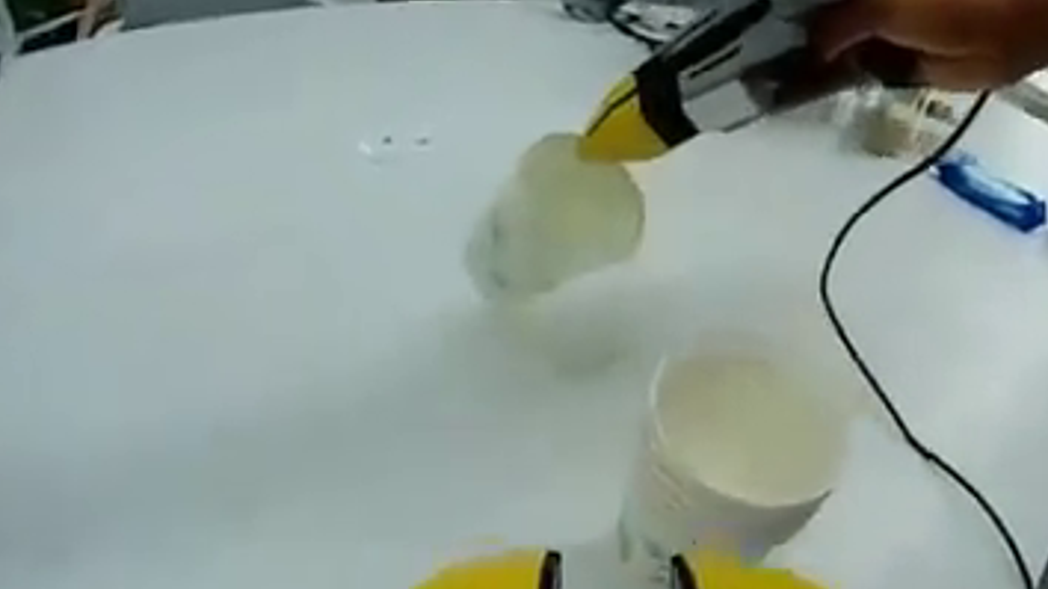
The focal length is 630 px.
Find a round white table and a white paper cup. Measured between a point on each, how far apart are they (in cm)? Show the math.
Round white table: pixel (155, 350), depth ≈ 29.5 cm
White paper cup: pixel (552, 220), depth ≈ 30.1 cm
Gap across the image ≈ 25.2 cm
Depth gap = 30.1 − 29.5 = 0.6 cm
Straight-line distance = √(gap across the image² + depth gap²) = √(25.2² + 0.6²) = 25.2 cm
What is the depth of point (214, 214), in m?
0.413
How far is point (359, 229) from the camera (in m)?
0.438
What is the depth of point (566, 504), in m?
0.288
